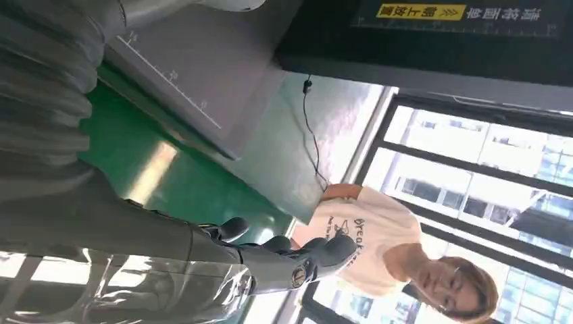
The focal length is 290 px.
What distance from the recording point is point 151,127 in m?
0.340

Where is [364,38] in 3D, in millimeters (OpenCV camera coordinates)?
(92, -151, 347)

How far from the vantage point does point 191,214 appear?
17.26 inches

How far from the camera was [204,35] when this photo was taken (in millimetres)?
303

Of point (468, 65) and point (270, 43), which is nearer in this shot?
point (468, 65)

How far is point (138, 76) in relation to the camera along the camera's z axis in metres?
0.264

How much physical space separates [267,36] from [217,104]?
0.395 feet

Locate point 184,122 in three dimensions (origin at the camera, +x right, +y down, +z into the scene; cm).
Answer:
(-11.4, -4.7, 32.7)

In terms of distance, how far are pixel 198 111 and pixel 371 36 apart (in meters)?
0.220

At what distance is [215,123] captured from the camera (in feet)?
1.167

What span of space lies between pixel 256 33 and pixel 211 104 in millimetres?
110

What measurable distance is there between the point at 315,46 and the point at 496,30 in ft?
0.633

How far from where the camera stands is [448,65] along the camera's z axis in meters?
0.288

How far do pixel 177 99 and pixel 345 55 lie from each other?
0.199 metres

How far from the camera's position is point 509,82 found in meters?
0.260

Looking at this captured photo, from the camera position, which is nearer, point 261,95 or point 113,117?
point 113,117

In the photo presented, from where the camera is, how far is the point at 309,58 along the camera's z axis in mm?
375

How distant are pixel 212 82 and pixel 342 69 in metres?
0.158

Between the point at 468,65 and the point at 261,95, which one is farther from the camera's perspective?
the point at 261,95

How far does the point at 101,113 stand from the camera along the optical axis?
0.955 feet

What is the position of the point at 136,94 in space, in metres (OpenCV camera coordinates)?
(-0.150, -0.069, 0.290)
